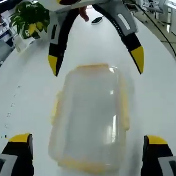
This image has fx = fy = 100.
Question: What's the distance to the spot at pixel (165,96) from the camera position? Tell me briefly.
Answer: Approximately 188 mm.

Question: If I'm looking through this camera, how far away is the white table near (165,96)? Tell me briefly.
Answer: Close to 188 mm.

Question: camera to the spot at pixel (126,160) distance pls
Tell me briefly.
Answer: It's roughly 140 mm from the lens.

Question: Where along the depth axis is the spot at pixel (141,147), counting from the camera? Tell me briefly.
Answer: 146 mm from the camera.

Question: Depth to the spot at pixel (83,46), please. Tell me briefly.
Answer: Close to 388 mm.

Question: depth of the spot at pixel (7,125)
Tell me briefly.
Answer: Its depth is about 255 mm.

